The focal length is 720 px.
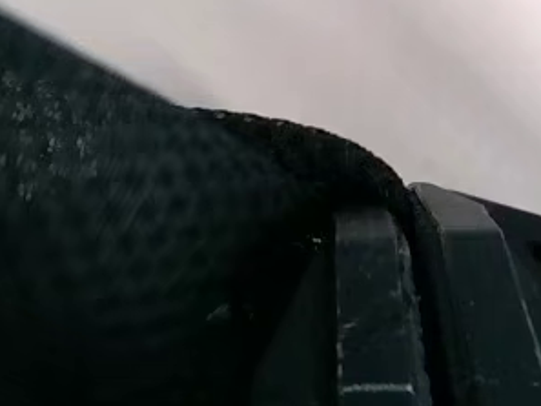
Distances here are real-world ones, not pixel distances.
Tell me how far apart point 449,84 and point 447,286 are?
0.257m

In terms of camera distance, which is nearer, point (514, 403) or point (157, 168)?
point (514, 403)

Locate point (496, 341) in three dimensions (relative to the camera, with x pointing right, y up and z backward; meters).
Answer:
(0.020, -0.012, -0.064)

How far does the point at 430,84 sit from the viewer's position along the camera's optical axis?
12.04 inches

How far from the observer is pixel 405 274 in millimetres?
72

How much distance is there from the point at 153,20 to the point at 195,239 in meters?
0.184

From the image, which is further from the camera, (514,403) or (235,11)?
(235,11)

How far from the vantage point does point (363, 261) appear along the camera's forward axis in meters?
0.072

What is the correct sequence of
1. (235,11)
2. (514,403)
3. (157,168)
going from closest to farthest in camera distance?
1. (514,403)
2. (157,168)
3. (235,11)

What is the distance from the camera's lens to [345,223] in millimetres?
78

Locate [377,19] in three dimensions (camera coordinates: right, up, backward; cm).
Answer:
(4.7, 8.1, -31.0)

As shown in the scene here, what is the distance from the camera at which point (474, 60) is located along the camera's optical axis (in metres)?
0.329

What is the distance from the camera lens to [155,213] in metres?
0.081

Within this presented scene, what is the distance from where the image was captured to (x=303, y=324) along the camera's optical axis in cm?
6.7

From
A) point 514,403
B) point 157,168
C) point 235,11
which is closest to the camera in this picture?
point 514,403

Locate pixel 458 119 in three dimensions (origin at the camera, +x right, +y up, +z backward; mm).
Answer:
(81, 36, -304)

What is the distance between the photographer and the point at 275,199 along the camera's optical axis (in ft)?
0.285

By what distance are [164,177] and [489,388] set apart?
0.042 metres

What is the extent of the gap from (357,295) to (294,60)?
215 mm

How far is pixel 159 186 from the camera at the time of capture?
8.2 centimetres

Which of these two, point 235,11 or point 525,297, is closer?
point 525,297
